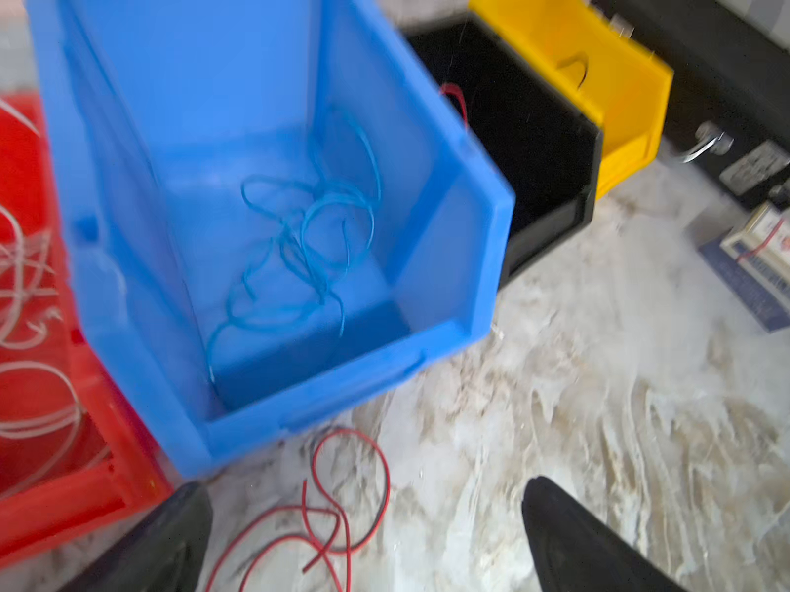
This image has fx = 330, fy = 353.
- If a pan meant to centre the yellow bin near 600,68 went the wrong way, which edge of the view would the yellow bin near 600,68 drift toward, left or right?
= right
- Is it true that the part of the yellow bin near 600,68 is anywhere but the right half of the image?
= no
